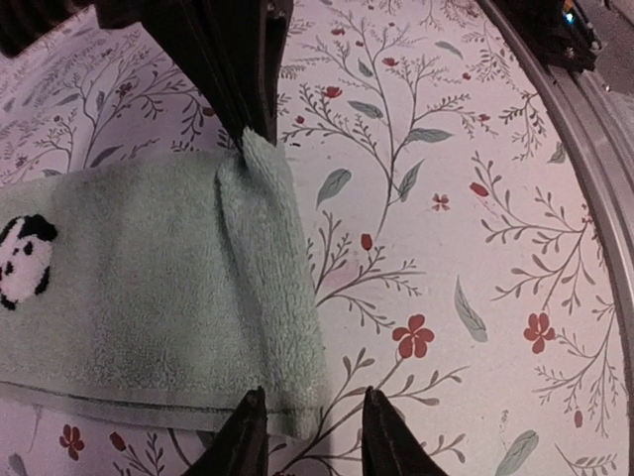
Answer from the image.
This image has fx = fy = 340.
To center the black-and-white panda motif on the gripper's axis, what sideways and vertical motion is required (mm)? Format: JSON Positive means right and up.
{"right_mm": -163, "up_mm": 23}
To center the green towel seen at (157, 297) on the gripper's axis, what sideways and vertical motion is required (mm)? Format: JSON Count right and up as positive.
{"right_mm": -70, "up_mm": 3}
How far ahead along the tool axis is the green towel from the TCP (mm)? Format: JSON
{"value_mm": 48}
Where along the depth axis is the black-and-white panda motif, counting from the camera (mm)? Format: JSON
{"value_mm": 144}
